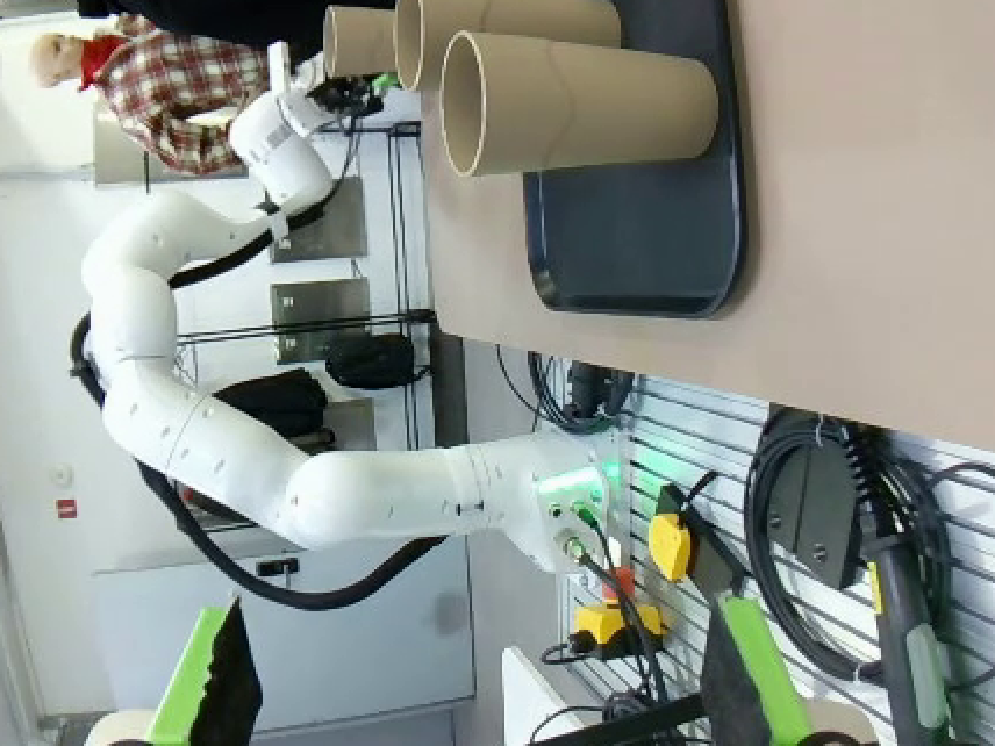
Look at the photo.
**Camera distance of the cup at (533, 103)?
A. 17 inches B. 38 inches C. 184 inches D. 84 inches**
A. 17 inches

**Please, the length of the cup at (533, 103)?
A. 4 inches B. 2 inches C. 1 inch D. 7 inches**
D. 7 inches

